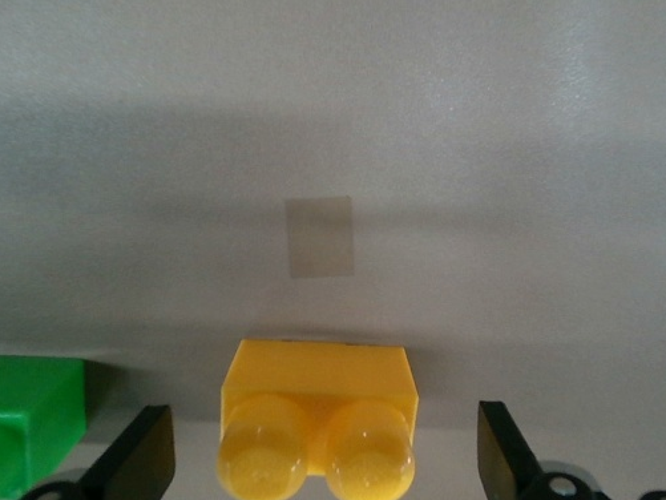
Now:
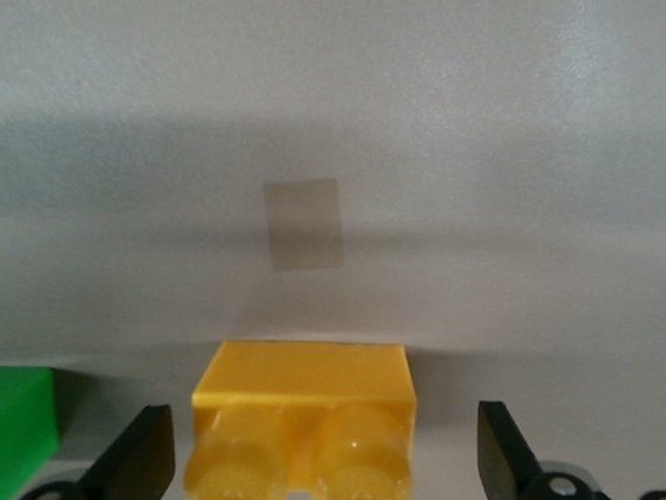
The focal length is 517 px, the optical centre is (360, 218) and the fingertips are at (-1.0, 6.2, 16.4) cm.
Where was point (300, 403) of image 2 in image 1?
[315, 397]
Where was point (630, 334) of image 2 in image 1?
[618, 334]
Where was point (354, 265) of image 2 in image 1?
[363, 274]
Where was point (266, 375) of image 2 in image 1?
[283, 371]
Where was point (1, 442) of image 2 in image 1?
[45, 425]
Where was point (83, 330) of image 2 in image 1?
[113, 325]
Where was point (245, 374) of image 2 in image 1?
[264, 369]
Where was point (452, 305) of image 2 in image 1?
[451, 311]
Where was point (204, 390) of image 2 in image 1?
[229, 383]
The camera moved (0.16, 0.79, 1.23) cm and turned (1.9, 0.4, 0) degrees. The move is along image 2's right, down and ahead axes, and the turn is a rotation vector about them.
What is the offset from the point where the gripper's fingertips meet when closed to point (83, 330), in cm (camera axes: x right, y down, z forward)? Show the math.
Same point in image 1: (113, 325)
Lens distortion: small
With the camera's turn undone = (113, 325) rotated by (-1.9, -0.4, 0) degrees = (107, 343)
Shift in x = 107 − 83 = 24 px
Pixels from centre = 107 − 360 = -253 px
Depth = (focal length × move right − pixels from centre × move ahead) ÷ shift = (517 × 0.16 − (-253) × 1.23) ÷ 24 = (82.72 − (-311.19)) ÷ 24 = 393.91 ÷ 24 = 16.4 cm
Right of the camera = (x − centre x) × depth ÷ focal length = (83 − 360) × 16.4 ÷ 517 = -8.8 cm
Down from the camera = (y − centre y) × depth ÷ focal length = (330 − 218) × 16.4 ÷ 517 = 3.6 cm
From the fingertips = (right, down, depth) − fingertips = (-8.8, 3.6, 16.4) − (-1.0, 6.2, 16.4) = (-7.8, -2.6, 0.0) cm
Would closing now pinch that exact spot? no
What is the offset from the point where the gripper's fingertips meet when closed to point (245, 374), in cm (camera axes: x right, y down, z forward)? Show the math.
Same point in image 1: (264, 369)
Lens distortion: small
With the camera's turn undone = (264, 369) rotated by (-1.9, -0.4, 0) degrees = (259, 388)
Shift in x = 259 − 245 = 14 px
Pixels from centre = 259 − 360 = -101 px
Depth = (focal length × move right − pixels from centre × move ahead) ÷ shift = (517 × 0.16 − (-101) × 1.23) ÷ 14 = (82.72 − (-124.23)) ÷ 14 = 206.95 ÷ 14 = 14.8 cm
Right of the camera = (x − centre x) × depth ÷ focal length = (245 − 360) × 14.8 ÷ 517 = -3.3 cm
Down from the camera = (y − centre y) × depth ÷ focal length = (374 − 218) × 14.8 ÷ 517 = 4.5 cm
From the fingertips = (right, down, depth) − fingertips = (-3.3, 4.5, 14.8) − (-1.0, 6.2, 16.4) = (-2.3, -1.7, -1.6) cm
Would closing now pinch that exact spot? no
